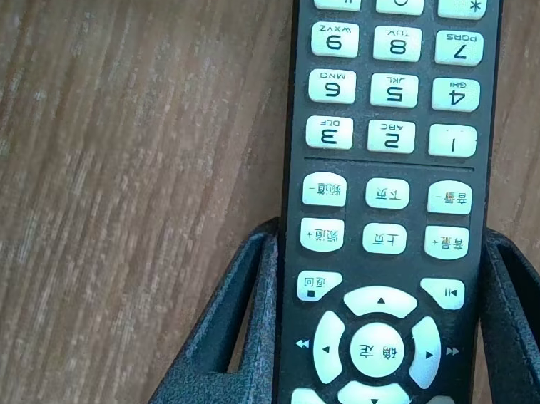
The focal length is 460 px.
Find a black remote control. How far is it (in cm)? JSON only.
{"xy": [385, 202], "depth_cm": 9.2}
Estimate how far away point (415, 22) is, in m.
0.093
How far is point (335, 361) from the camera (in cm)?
9.3
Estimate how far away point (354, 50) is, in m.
0.092
